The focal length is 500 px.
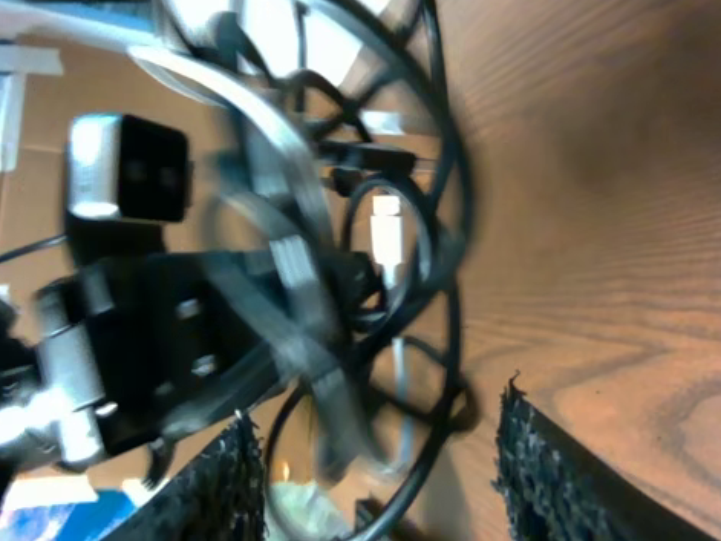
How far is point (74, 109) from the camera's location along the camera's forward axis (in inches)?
36.24

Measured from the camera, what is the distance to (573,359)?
319 millimetres

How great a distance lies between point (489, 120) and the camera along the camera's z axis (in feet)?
1.466

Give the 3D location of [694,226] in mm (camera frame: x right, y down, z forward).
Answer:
(168, -22, 247)

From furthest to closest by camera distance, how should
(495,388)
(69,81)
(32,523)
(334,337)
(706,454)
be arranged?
(69,81), (32,523), (495,388), (706,454), (334,337)

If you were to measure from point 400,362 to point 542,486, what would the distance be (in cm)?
52.5

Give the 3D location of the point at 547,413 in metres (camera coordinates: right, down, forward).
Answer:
(0.128, 0.097, 0.339)

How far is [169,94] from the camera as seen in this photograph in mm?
967

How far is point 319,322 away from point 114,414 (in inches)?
2.96

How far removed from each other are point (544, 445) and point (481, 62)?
46.4 centimetres

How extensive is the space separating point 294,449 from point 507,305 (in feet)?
2.334

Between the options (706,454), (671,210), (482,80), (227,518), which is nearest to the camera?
(227,518)

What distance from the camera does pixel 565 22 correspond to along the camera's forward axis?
1.167 ft

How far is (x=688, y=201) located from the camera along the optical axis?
0.252 m

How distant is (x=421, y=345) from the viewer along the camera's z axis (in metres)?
0.538

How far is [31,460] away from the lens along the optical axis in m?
0.211

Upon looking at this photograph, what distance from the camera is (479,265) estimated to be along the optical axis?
442 mm

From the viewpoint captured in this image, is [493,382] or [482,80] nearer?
[493,382]

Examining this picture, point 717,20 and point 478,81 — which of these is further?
point 478,81

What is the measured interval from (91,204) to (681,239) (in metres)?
0.276

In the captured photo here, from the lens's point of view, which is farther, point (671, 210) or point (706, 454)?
point (671, 210)

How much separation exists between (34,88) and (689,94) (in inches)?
40.97

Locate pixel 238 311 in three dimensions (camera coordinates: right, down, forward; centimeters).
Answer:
(-4.4, 1.5, 18.0)
